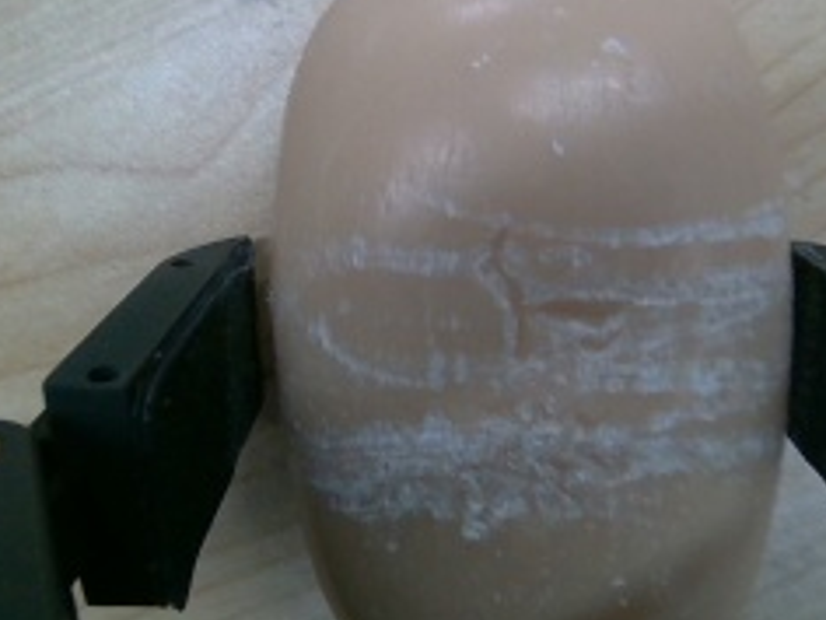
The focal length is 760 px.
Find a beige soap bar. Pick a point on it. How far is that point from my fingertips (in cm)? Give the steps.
Where the fingertips would meet: at (505, 290), depth ≈ 11.2 cm
Beige soap bar: at (533, 243), depth ≈ 6.9 cm
Ahead = object depth − fingertip depth = 6.9 − 11.2 = -4.3 cm
Right of the fingertips ≈ -0.1 cm
Down from the fingertips ≈ -0.5 cm
Distance = √(ahead² + right² + down²) = √((-4.3)² + (-0.1)² + (-0.5)²) = 4.3 cm
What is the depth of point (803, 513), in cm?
10.8
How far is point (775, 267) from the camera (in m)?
0.075
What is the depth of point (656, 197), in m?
0.070
